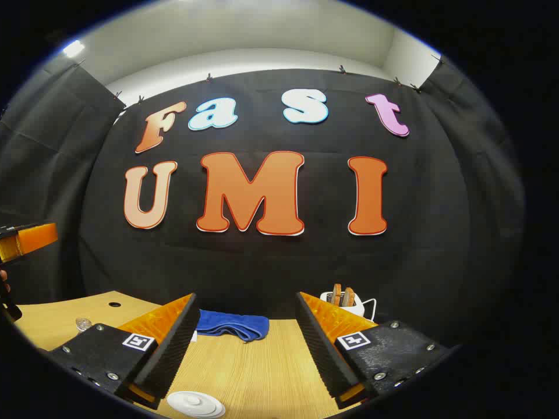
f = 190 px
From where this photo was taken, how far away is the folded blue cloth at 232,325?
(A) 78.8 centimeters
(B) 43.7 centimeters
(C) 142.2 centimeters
(B) 43.7 centimeters
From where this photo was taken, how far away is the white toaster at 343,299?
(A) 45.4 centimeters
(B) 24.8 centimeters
(A) 45.4 centimeters
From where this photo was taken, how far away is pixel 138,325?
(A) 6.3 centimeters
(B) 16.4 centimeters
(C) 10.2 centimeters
(A) 6.3 centimeters
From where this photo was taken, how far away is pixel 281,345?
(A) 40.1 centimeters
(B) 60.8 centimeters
(A) 40.1 centimeters
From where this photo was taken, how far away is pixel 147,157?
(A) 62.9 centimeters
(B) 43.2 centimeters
(A) 62.9 centimeters
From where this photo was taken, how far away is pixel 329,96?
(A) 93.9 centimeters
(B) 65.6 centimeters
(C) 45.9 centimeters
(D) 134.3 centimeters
(B) 65.6 centimeters
